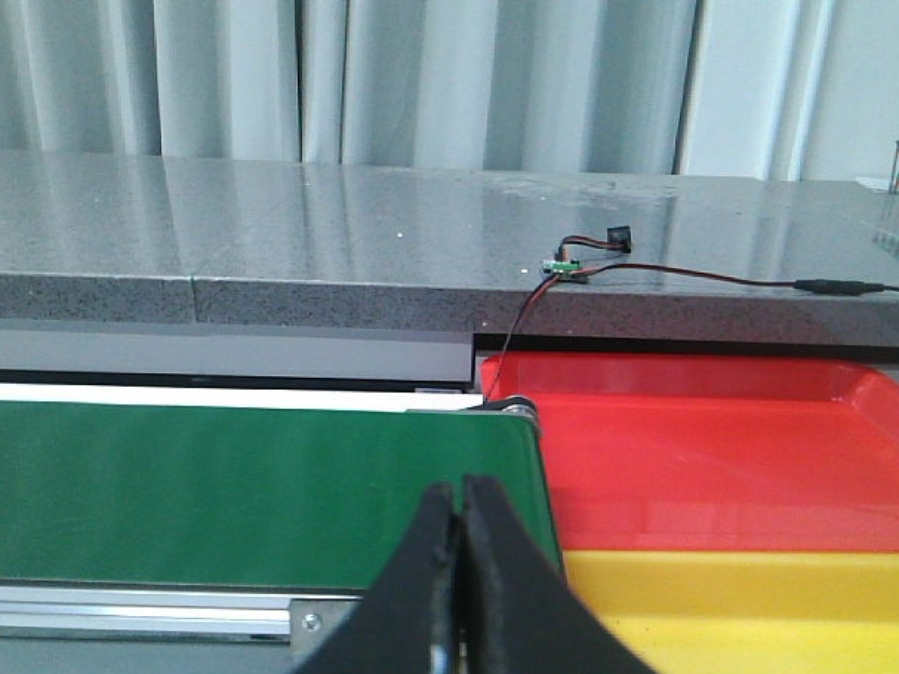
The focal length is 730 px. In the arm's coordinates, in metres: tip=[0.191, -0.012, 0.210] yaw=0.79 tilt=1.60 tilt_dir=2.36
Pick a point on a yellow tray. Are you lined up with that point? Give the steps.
Yellow tray: at (750, 630)
Spot straight below the gripper: below the picture
Offset right in the picture ≈ 0.143 m
Offset up in the picture ≈ 0.197 m
Picture right, in the arm's axes = (cos(yaw), sin(yaw)) = (cos(0.79), sin(0.79)) = (0.704, 0.710)
Picture up, in the arm's axes = (-sin(yaw), cos(yaw)) = (-0.710, 0.704)
Move = offset right × picture right + offset up × picture up = 0.143 × (0.704, 0.710) + 0.197 × (-0.710, 0.704) = (-0.039, 0.240) m
New position = tip + move = (0.191, -0.012) + (-0.039, 0.240) = (0.152, 0.228) m
Length of the move = √((-0.039)² + 0.240²) = 0.243 m
Lined up (within 0.02 m)? 0.243 ≥ 0.02, so no
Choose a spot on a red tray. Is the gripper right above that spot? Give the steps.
Red tray: at (677, 452)
Spot straight below the gripper: below the picture
Offset right in the picture ≈ 0.156 m
Offset up in the picture ≈ 0.368 m
Picture right, in the arm's axes = (cos(yaw), sin(yaw)) = (cos(0.79), sin(0.79)) = (0.704, 0.710)
Picture up, in the arm's axes = (-sin(yaw), cos(yaw)) = (-0.710, 0.704)
Move = offset right × picture right + offset up × picture up = 0.156 × (0.704, 0.710) + 0.368 × (-0.710, 0.704) = (-0.151, 0.370) m
New position = tip + move = (0.191, -0.012) + (-0.151, 0.370) = (0.040, 0.358) m
Length of the move = √((-0.151)² + 0.370²) = 0.400 m
Lined up (within 0.02 m)? 0.400 ≥ 0.02, so no
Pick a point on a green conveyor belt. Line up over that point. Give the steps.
Green conveyor belt: at (144, 495)
Spot straight below the gripper: below the picture
Offset right in the picture ≈ -0.148 m
Offset up in the picture ≈ 0.199 m
Picture right, in the arm's axes = (cos(yaw), sin(yaw)) = (cos(0.79), sin(0.79)) = (0.704, 0.710)
Picture up, in the arm's axes = (-sin(yaw), cos(yaw)) = (-0.710, 0.704)
Move = offset right × picture right + offset up × picture up = -0.148 × (0.704, 0.710) + 0.199 × (-0.710, 0.704) = (-0.245, 0.035) m
New position = tip + move = (0.191, -0.012) + (-0.245, 0.035) = (-0.054, 0.023) m
Length of the move = √((-0.245)² + 0.035²) = 0.247 m
Lined up before the move (within 0.02 m)? 0.247 ≥ 0.02, so no
